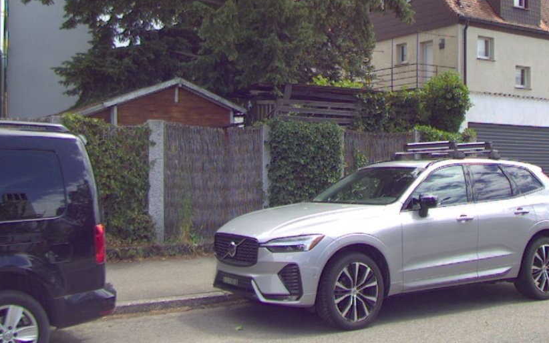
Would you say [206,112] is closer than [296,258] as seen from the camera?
No

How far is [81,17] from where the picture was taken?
50.7 ft

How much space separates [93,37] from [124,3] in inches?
61.5

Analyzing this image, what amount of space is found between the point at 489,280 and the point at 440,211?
231 cm

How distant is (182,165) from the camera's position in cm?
1058

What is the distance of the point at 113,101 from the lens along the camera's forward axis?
11.8 m

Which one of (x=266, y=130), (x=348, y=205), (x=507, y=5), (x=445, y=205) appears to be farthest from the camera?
(x=507, y=5)

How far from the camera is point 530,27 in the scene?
2767 cm

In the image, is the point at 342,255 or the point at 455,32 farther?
the point at 455,32

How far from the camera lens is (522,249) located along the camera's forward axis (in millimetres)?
7770

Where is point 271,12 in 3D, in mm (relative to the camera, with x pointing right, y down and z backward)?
(-62, -2962, -12585)

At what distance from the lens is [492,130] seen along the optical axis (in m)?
15.3

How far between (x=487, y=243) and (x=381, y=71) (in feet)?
71.5

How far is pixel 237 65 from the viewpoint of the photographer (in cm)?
1424

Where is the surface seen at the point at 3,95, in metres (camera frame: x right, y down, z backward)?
(-6.78, -1.82, -16.21)

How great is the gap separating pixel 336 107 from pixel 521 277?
644cm

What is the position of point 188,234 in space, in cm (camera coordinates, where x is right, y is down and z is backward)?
(-137, 96, -1048)

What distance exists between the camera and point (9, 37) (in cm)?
1629

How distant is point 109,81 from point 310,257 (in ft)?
28.8

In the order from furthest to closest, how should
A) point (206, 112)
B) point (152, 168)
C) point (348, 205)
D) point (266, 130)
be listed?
point (206, 112) > point (266, 130) > point (152, 168) > point (348, 205)

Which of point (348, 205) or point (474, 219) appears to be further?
point (474, 219)

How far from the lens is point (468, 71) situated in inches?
1012

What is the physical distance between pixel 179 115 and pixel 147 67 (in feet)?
15.2
